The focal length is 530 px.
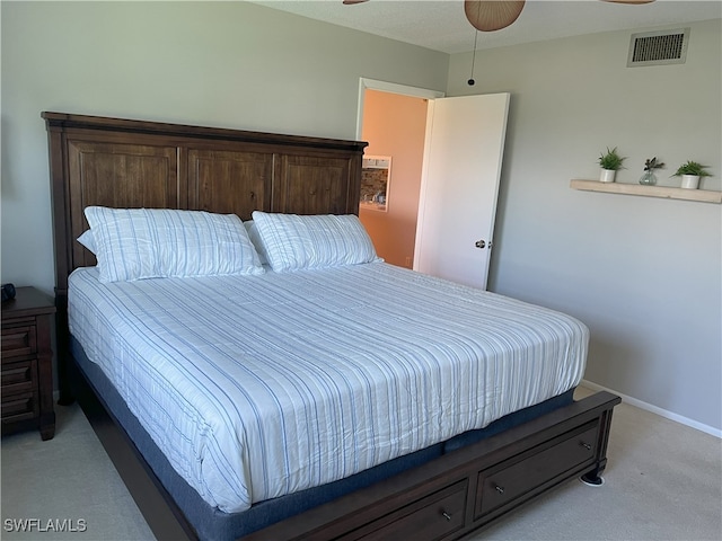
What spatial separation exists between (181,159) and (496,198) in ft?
7.43

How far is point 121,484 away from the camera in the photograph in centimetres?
229

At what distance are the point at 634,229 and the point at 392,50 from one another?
217cm

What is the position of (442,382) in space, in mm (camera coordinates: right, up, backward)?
(289, -397, -1860)

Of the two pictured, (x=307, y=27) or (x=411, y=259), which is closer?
(x=307, y=27)

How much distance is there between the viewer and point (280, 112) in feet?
11.7

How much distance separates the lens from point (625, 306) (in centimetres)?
349

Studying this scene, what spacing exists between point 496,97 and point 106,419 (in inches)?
128

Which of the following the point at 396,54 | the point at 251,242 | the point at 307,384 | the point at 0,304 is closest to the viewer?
the point at 307,384

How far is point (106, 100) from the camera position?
2898mm

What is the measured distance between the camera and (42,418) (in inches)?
101

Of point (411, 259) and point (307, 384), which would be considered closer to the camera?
point (307, 384)

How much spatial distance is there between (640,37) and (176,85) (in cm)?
286

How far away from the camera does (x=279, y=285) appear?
107 inches

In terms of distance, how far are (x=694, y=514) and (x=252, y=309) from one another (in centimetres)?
220

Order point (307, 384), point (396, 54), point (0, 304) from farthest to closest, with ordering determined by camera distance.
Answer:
1. point (396, 54)
2. point (0, 304)
3. point (307, 384)

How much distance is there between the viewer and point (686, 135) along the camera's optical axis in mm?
3131

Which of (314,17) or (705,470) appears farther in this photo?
(314,17)

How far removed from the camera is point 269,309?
7.55 ft

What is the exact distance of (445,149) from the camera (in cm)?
430

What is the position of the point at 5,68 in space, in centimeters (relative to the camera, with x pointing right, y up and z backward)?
(-174, 99, -258)

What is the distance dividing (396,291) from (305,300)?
0.55 meters

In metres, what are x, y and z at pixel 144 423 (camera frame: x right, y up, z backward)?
(-0.73, -0.52, -1.78)
